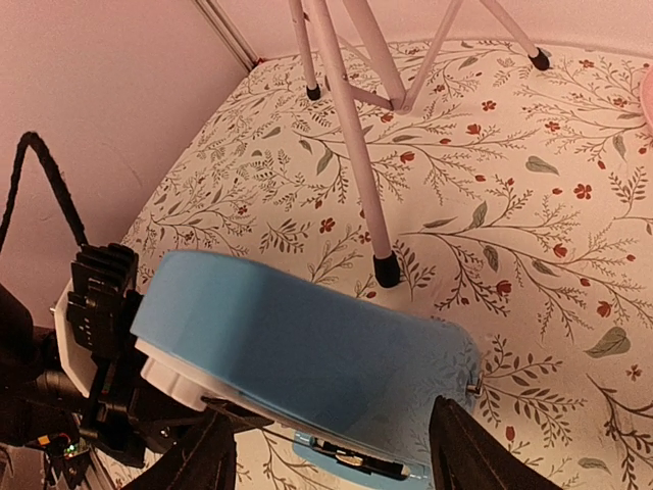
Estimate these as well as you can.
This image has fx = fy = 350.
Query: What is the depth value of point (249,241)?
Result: Point (249,241) has a depth from the camera of 14.8 in.
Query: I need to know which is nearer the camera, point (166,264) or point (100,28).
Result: Checking point (166,264) against point (100,28), the one with less depth is point (166,264).
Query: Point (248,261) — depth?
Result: Along the camera's viewing axis, point (248,261) is 2.8 in out.
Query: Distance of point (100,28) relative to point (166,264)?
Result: The distance of point (166,264) from point (100,28) is about 25.6 in.
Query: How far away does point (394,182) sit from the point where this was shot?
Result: Measured from the camera, point (394,182) is 12.8 in away.
